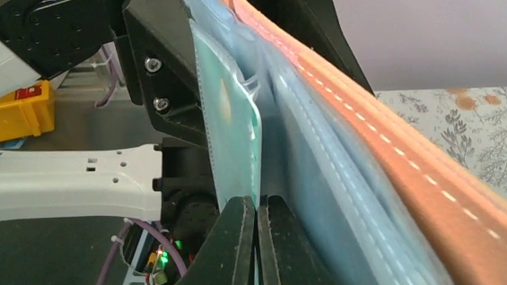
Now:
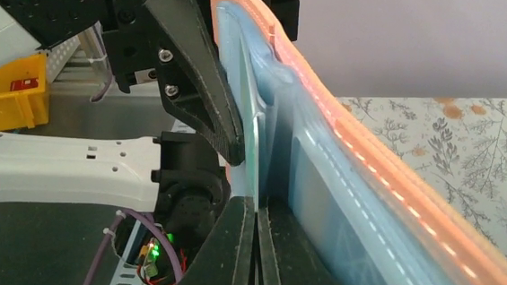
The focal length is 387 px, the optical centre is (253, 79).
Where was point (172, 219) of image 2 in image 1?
[178, 226]
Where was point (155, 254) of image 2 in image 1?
[164, 262]
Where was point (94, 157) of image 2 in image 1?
[94, 169]
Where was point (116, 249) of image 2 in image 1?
[124, 257]
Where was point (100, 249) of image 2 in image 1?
[108, 257]
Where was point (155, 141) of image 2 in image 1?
[156, 148]
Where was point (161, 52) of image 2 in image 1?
[148, 61]
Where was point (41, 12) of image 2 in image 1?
moved
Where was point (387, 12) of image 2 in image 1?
[393, 3]
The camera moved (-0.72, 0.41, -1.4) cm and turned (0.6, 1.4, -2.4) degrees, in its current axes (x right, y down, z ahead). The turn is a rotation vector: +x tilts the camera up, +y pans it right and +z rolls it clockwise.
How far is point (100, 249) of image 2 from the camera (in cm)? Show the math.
In image 1: (108, 257)
Lens distortion: small
Without the rotation = (108, 257) rotated by (-0.6, -1.4, 2.4) degrees = (89, 257)
Disparity in x = 89 - 100 = -11 px
Pixels from centre = 89 - 253 = -164 px
Depth = (focal length * move right - pixels from centre * move ahead) / disparity = (387 * (-0.72) - (-164) * (-1.4)) / (-11) = (-278.64 - 229.6) / (-11) = -508.24 / (-11) = 46.2 cm
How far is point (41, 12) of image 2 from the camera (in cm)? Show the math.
In image 1: it moved, so can't triangulate
Depth ≈ 24.6 cm
